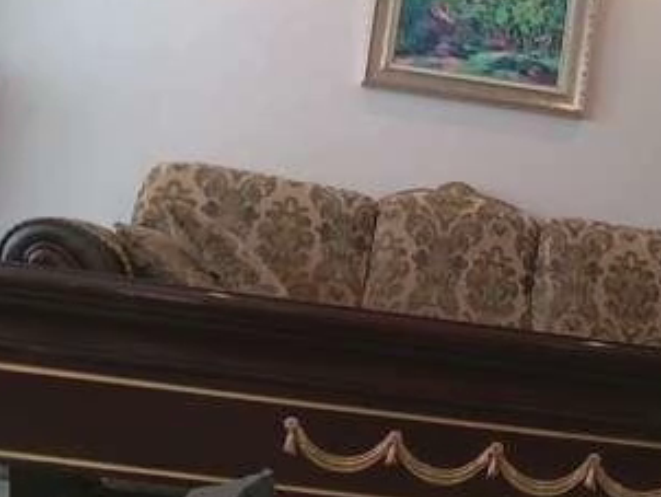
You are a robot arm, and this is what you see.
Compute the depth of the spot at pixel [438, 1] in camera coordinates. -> 312.0 cm
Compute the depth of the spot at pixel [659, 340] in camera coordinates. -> 252.0 cm
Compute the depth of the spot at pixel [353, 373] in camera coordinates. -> 92.0 cm
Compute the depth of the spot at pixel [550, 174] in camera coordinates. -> 304.6 cm
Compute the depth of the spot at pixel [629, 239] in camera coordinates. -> 270.4 cm
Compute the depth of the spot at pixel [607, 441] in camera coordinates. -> 90.2 cm
